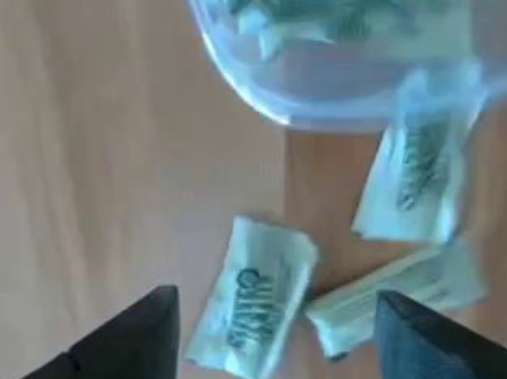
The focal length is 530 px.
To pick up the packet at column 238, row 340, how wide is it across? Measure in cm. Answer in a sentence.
The width across the packet at column 238, row 340 works out to 3.0cm.

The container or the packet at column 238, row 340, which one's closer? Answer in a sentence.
Weighing the packet at column 238, row 340 against the container for camera distance, the nearer is the container.

